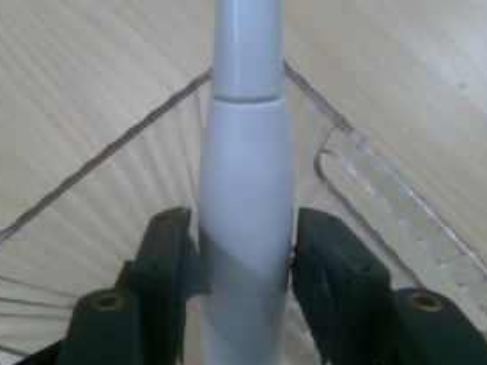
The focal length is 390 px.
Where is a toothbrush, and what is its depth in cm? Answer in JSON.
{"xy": [247, 155], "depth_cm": 7.8}
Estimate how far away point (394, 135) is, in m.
0.206
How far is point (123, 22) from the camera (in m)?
0.232
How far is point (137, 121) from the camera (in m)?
0.212
